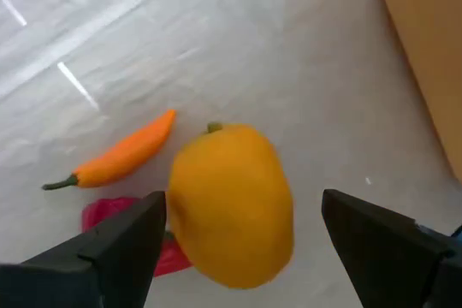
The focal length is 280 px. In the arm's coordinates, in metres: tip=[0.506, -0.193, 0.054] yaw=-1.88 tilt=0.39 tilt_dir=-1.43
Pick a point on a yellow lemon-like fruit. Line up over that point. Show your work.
Yellow lemon-like fruit: pixel (232, 205)
Where the gripper would land: (242, 205)
Gap right in the picture: about -0.009 m
Gap up in the picture: about 0.005 m
Picture right, in the arm's axes = (cos(yaw), sin(yaw)) = (cos(-1.88), sin(-1.88)) = (-0.304, -0.953)
Picture up, in the arm's axes = (-sin(yaw), cos(yaw)) = (0.953, -0.304)
Move = gap right * picture right + gap up * picture up = -0.009 * (-0.304, -0.953) + 0.005 * (0.953, -0.304) = (0.008, 0.007) m
Goal = tip + move = (0.506, -0.193) + (0.008, 0.007) = (0.514, -0.186) m
Distance to move = sqrt(0.008^2 + 0.007^2) = 0.011 m
Lined up before moving (within 0.02 m)? 0.011 < 0.02, so yes
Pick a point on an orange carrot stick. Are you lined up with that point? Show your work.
Orange carrot stick: pixel (115, 158)
Where the gripper would land: (242, 205)
Gap right in the picture: about -0.046 m
Gap up in the picture: about 0.015 m
Picture right, in the arm's axes = (cos(yaw), sin(yaw)) = (cos(-1.88), sin(-1.88)) = (-0.304, -0.953)
Picture up, in the arm's axes = (-sin(yaw), cos(yaw)) = (0.953, -0.304)
Move = gap right * picture right + gap up * picture up = -0.046 * (-0.304, -0.953) + 0.015 * (0.953, -0.304) = (0.028, 0.039) m
Goal = tip + move = (0.506, -0.193) + (0.028, 0.039) = (0.534, -0.154) m
Distance to move = sqrt(0.028^2 + 0.039^2) = 0.048 m
Lined up (within 0.02 m)? 0.048 >= 0.02, so no
